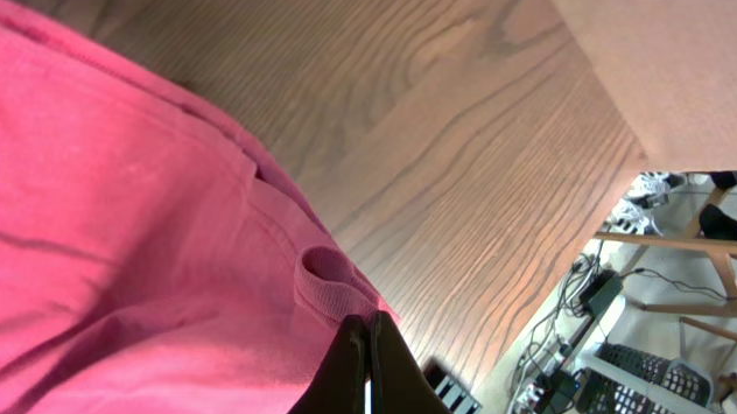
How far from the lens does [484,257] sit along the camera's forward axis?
38.2cm

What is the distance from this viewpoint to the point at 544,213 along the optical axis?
15.91 inches

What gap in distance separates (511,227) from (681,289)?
189.0 cm

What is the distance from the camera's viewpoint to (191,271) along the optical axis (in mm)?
271

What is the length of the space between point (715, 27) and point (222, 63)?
0.393m

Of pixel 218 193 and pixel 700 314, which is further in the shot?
pixel 700 314

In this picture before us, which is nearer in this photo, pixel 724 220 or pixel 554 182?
pixel 554 182

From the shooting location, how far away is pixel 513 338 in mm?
403

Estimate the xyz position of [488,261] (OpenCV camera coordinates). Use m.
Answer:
(0.121, 0.055, 0.383)

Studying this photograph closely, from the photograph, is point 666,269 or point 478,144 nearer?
point 478,144

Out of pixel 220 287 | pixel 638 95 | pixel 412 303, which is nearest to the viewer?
pixel 220 287

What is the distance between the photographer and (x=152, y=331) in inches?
10.19

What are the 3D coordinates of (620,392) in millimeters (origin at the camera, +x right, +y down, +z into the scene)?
(973, 715, 1458)

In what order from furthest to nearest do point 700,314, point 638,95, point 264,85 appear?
point 700,314 > point 638,95 > point 264,85

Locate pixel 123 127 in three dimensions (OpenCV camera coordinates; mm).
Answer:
(-172, -55, 260)

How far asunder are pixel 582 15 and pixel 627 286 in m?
1.677

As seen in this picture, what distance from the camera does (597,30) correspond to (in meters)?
0.377

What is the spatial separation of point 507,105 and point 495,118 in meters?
0.020

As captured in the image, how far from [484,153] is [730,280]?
148.9 cm

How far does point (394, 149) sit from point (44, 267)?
273mm

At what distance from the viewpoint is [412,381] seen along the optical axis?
0.203 feet

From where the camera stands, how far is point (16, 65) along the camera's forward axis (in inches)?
9.27

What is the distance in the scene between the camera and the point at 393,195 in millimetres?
342
